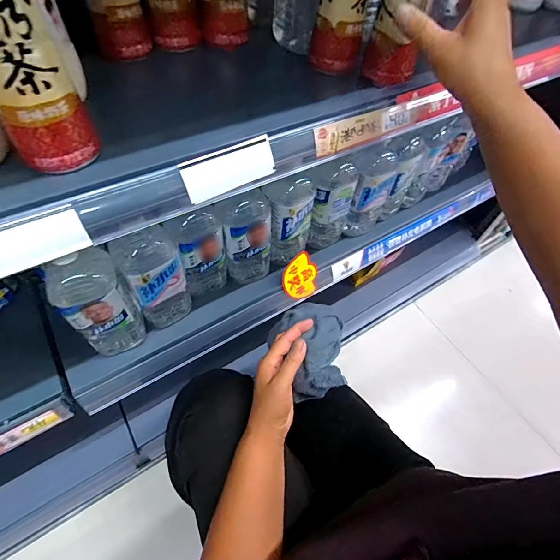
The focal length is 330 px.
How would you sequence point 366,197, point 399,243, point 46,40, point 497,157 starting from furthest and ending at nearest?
point 399,243, point 366,197, point 497,157, point 46,40

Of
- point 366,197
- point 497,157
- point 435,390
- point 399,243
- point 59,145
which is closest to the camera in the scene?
point 59,145

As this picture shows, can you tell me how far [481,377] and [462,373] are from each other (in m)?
0.052

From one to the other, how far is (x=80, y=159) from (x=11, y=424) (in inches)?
16.52

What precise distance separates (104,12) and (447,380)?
3.946 ft

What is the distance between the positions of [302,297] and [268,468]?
13.05 inches

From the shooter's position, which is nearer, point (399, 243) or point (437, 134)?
point (437, 134)

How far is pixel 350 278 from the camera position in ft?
3.137

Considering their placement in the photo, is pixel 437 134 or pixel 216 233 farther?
pixel 437 134

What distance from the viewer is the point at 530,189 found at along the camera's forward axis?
1.052 feet

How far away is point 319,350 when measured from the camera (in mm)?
466

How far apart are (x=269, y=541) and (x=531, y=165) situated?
45.8 centimetres

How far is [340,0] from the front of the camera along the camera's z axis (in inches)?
14.26

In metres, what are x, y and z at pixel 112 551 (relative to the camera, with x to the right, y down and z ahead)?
(-0.472, 0.768, 0.925)

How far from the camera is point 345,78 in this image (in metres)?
0.434

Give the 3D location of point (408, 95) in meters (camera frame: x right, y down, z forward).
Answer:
(0.161, -0.233, 0.413)

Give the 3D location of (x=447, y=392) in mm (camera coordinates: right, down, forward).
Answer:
(546, 365, 1066)

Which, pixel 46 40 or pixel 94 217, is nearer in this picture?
pixel 46 40

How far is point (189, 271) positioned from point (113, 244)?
0.394ft

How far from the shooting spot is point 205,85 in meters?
0.490

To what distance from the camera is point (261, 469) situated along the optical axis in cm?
37.6

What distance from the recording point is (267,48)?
1.569ft

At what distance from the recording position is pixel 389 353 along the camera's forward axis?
1.188m
